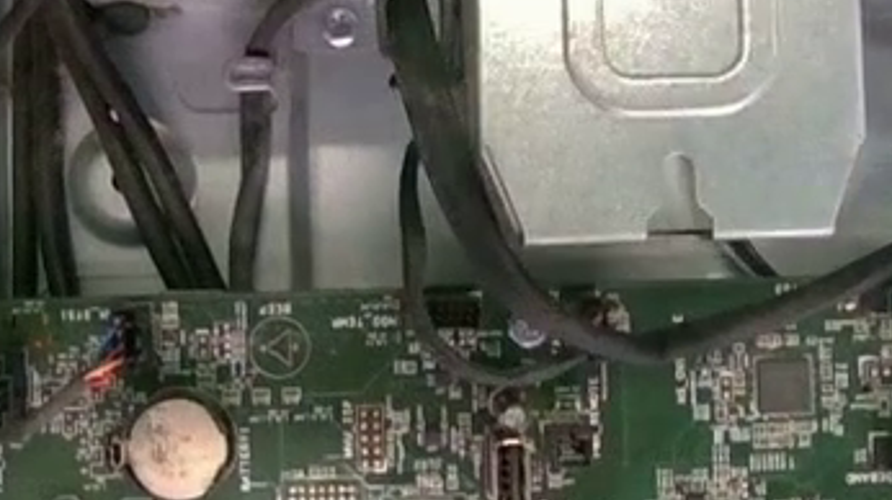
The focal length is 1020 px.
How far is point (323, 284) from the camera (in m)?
0.22
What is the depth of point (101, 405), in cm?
20.9
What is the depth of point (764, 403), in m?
0.21
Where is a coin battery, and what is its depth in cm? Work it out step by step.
Pixel: (181, 447)
Edge pixels: (155, 498), (199, 402)
Apparent size = sqrt((199 - 155)^2 + (498 - 402)^2) = 106 px
Real size ≈ 2.1 cm
Depth = focal length * real size / apparent size = 1020 * 2.1 / 106 = 20.2 cm
